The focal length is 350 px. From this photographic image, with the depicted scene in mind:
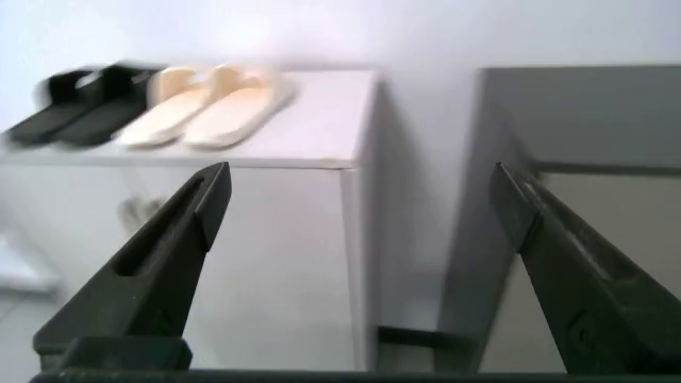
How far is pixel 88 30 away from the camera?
57.9cm

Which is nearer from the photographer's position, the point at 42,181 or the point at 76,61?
the point at 42,181

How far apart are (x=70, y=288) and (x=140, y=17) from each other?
1.519ft

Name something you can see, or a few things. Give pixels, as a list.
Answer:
- cream slippers (208, 100)

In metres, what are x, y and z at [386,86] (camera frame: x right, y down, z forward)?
(0.081, -0.174, 0.586)

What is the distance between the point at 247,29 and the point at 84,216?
1.194 ft

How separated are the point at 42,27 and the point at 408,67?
0.621m

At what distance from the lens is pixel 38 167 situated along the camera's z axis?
1.350ft

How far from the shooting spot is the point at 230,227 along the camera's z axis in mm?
436

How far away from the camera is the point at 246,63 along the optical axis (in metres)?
0.587

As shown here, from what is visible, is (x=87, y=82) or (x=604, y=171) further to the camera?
(x=87, y=82)

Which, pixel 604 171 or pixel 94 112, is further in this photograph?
pixel 94 112

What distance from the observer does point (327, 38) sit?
0.553 meters

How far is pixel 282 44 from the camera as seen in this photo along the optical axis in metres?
0.563

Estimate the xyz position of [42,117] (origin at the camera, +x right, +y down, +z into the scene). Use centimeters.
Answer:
(-39.1, -9.5, 45.3)

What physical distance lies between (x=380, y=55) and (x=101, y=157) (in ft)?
1.376

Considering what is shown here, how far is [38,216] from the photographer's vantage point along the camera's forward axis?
18.22 inches

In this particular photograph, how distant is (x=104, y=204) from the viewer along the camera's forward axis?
44.0cm
